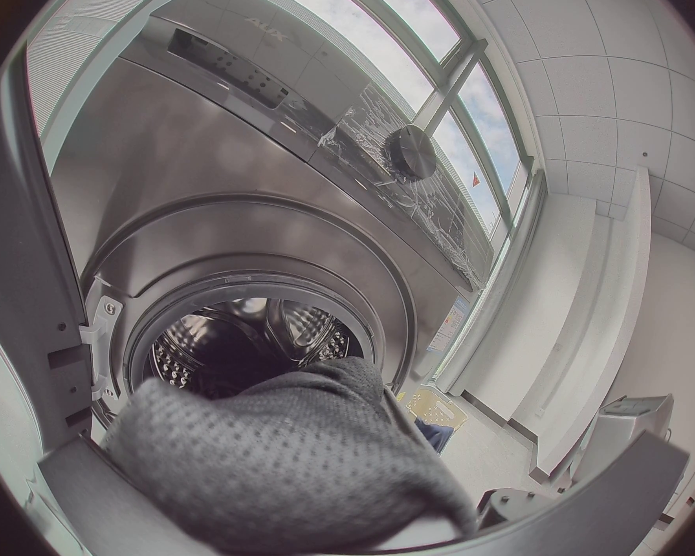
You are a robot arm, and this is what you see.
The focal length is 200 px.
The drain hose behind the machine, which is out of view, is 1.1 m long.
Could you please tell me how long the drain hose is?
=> 1.1 m
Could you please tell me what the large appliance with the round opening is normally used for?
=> It is normally used for washing clothes and other laundry.
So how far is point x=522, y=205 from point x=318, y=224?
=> In the real scene, point x=522, y=205 and point x=318, y=224 are separated by 271.7 cm, point to point.
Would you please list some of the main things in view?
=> Washing machine, grey cloth, windows, yellow basket, tiled ceiling
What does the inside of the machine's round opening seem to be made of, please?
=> Shiny perforated metal
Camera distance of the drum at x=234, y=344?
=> The camera sees the drum at x=234, y=344 at a depth of 47.0 cm.
